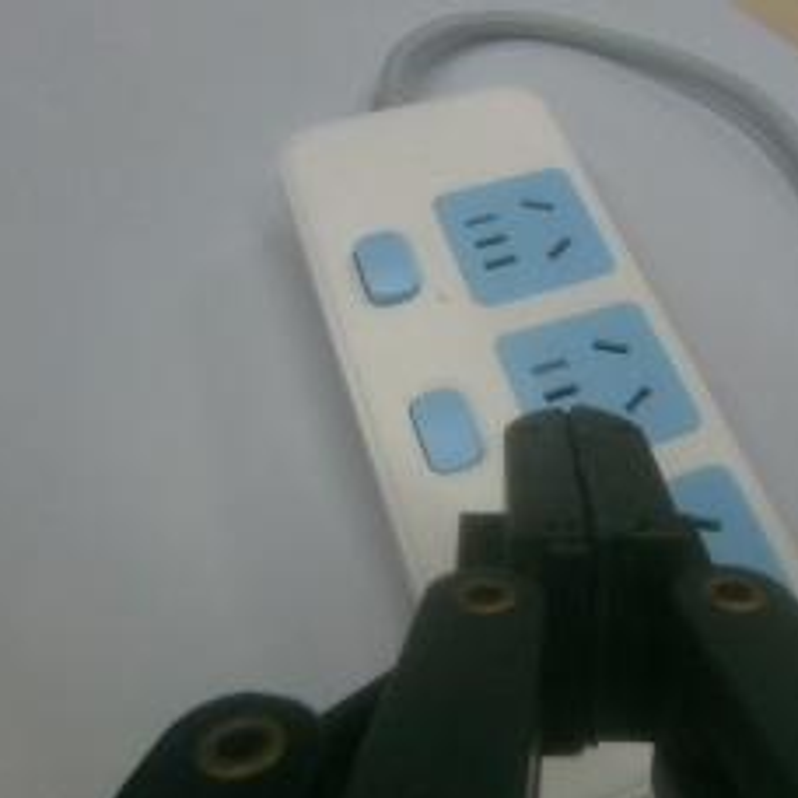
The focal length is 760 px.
Between the switch and the strip, the one lying at greater depth is the strip.
The estimated width of the switch is 12 mm.
